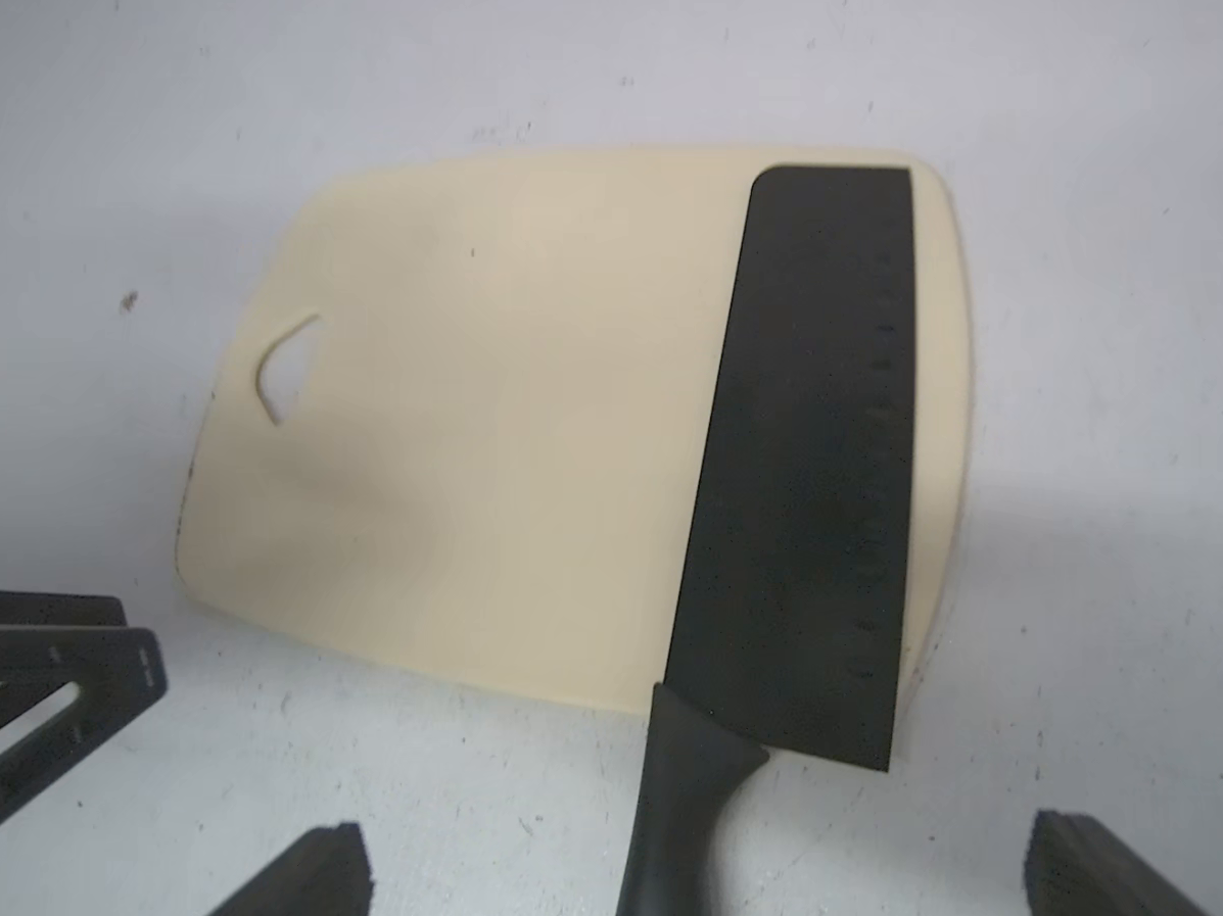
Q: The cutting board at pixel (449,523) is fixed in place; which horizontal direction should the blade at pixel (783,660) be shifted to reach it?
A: Left.
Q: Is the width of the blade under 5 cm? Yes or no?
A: No.
